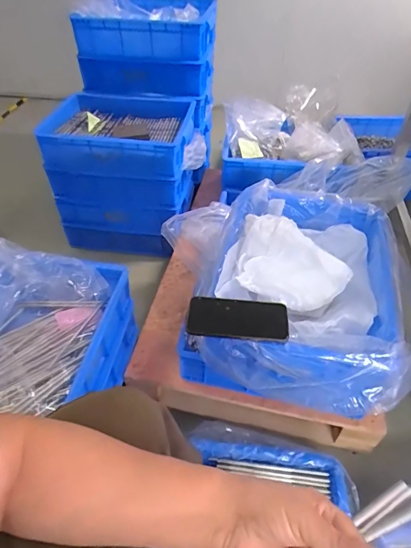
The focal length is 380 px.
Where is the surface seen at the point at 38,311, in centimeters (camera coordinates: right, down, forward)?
(-35.9, 8.1, 80.8)

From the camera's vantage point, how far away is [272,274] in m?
0.713

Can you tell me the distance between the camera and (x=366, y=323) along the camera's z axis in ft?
2.093

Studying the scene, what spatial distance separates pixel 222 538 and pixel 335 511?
10.0 centimetres

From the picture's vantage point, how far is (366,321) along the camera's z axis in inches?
25.23

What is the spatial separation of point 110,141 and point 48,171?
254mm

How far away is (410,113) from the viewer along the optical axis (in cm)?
125.4

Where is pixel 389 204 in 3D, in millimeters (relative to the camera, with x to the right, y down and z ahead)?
(494, -186, 1024)

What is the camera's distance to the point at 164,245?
3.911ft

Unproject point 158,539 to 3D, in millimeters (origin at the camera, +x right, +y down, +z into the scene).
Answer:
(-40, 224, 323)

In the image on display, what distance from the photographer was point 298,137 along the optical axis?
1.116 m

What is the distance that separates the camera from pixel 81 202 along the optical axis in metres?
1.169

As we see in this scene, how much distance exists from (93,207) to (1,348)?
571 millimetres

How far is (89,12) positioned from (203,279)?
878 mm

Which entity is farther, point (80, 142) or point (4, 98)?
point (4, 98)

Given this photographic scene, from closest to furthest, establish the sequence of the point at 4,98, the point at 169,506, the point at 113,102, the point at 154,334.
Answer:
the point at 169,506
the point at 154,334
the point at 113,102
the point at 4,98

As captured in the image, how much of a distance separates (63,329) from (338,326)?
536 mm

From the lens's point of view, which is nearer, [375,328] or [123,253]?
[375,328]

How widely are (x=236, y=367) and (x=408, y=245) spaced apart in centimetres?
75.2

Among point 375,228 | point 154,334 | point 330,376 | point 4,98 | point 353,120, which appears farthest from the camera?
point 4,98

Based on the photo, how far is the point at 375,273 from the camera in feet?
2.495

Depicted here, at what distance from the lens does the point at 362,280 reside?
768mm

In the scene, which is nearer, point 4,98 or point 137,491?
point 137,491
